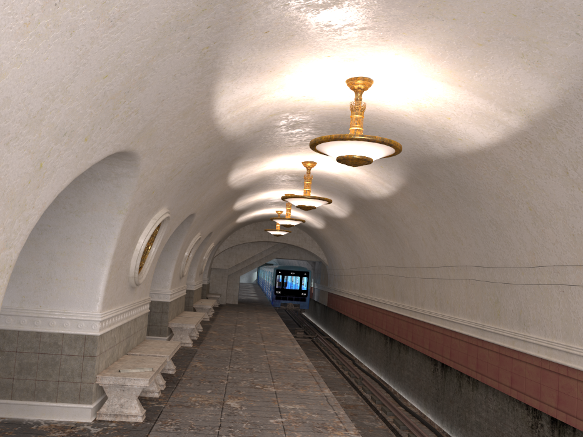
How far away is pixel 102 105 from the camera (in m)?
3.76

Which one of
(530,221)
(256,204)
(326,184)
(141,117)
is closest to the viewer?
(141,117)

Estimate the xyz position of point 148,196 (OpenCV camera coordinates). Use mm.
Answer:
(-1726, -264, 6677)

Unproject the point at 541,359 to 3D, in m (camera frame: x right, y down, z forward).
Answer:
(3.28, 1.85, 7.31)

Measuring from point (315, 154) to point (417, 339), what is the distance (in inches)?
201

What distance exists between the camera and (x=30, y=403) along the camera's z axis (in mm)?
6173

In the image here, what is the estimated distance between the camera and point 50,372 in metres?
6.24

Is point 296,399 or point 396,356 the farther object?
point 396,356

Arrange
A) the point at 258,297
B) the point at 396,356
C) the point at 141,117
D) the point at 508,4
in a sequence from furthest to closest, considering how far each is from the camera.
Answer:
1. the point at 258,297
2. the point at 396,356
3. the point at 141,117
4. the point at 508,4

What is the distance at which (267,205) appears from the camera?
18.4 meters

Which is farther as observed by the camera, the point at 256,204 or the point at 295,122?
the point at 256,204

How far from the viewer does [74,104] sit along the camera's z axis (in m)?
3.41

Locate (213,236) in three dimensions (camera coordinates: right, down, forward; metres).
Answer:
(-2.58, 0.58, 18.36)

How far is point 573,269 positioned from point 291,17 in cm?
448

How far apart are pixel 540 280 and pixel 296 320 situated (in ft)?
83.3

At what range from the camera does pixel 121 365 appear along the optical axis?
7052 mm

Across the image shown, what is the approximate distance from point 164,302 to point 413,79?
8.28 m

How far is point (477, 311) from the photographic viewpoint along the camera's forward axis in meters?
9.35

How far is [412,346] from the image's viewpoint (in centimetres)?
1275

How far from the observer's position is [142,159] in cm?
548

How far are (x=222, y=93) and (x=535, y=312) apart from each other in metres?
5.10

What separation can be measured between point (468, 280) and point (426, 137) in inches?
130

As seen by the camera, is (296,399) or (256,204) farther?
(256,204)
